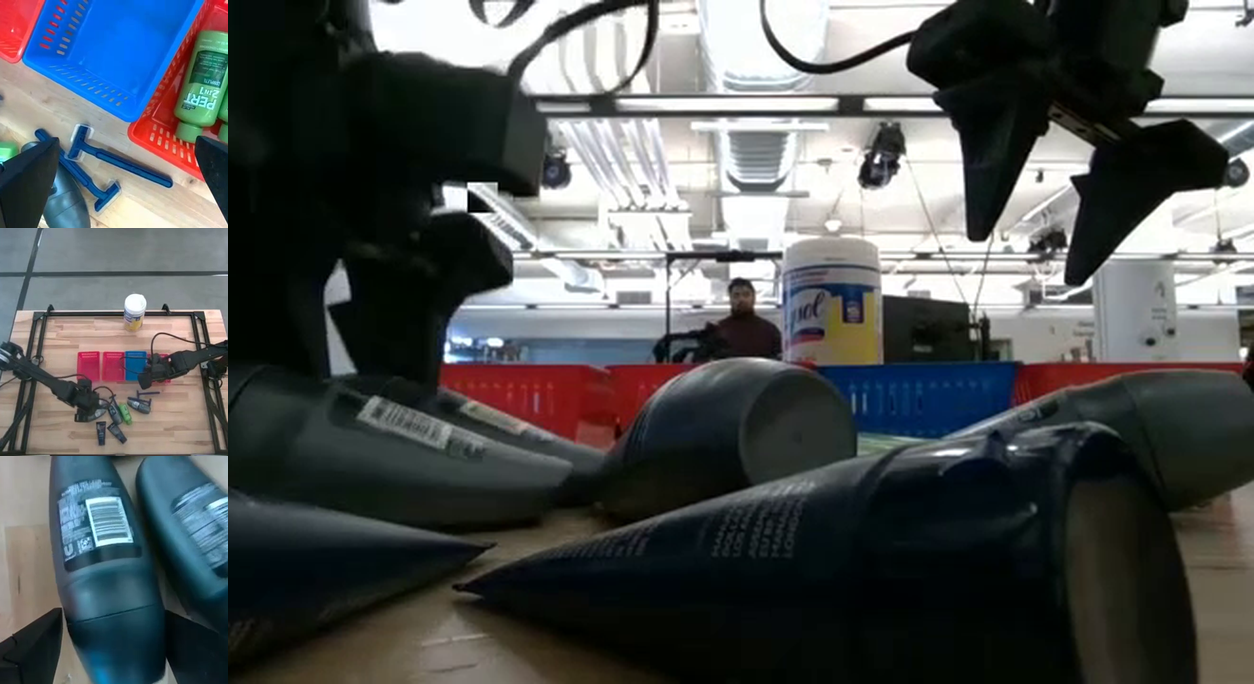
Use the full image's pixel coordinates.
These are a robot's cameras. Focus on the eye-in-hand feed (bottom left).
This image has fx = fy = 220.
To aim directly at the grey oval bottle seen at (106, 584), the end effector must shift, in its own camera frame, up.
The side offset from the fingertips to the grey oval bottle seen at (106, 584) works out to 0.5 centimeters left.
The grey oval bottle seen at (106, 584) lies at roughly 8.3 centimeters from the camera.
